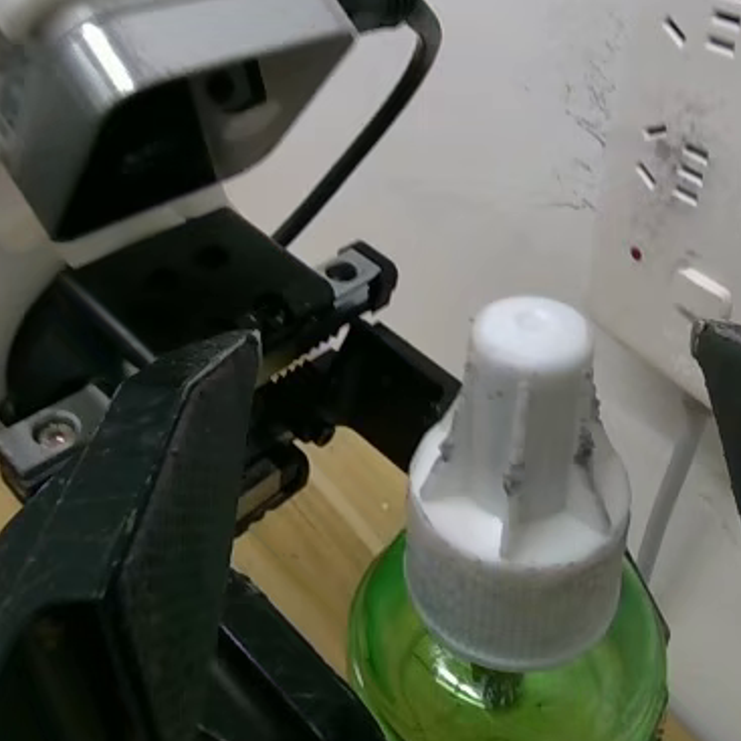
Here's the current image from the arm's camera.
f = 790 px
Picture a shutter sliding down over the image from the top. Which gets covered first: the bottle seen at column 507, row 632 or the white cap seen at column 517, row 481?
the white cap
A crop window starts centred on the image; to move it farther from the white cap seen at column 517, row 481, should it slide left or right?
left
Is a right pan the correct fix for the white cap seen at column 517, row 481 being off-centre?
yes
